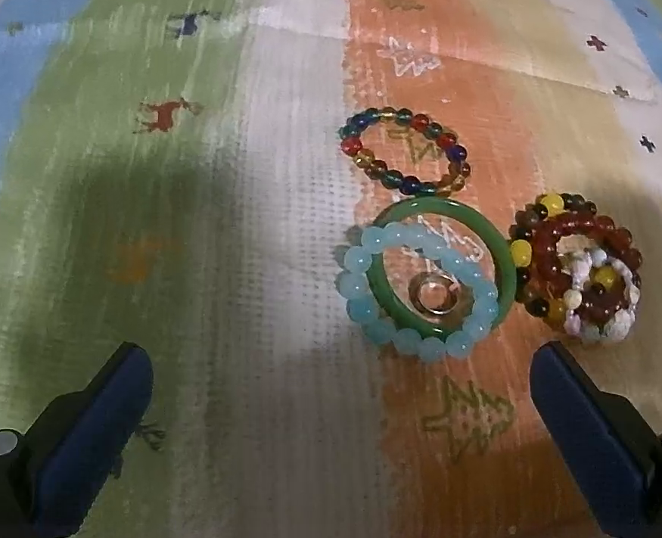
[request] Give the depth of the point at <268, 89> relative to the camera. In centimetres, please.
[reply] roughly 24.1 cm
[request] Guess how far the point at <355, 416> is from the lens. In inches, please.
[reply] roughly 7.0 in
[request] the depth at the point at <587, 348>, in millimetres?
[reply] roughly 207 mm
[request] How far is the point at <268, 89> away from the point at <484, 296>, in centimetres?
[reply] roughly 15.8 cm
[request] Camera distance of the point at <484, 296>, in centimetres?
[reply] roughly 20.2 cm
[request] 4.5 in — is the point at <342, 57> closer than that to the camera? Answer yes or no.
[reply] no
